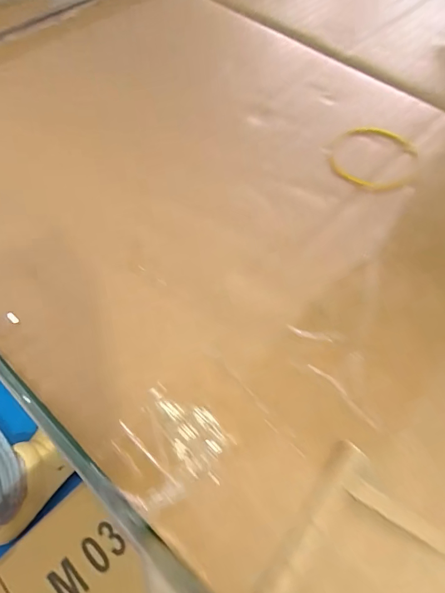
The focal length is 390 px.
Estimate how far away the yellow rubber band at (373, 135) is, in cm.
19.9
